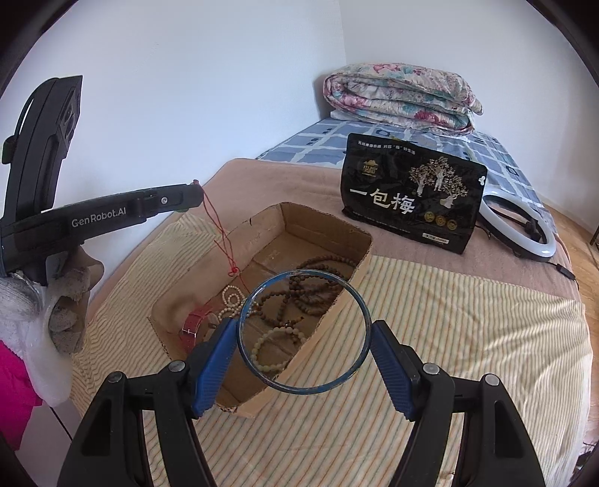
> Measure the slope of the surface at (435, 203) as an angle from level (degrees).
About 60 deg.
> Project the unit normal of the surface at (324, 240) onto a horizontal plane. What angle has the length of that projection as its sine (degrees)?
About 74 deg.
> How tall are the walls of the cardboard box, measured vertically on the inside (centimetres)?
About 5.5 centimeters.
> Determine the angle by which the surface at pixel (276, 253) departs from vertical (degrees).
About 88 deg.
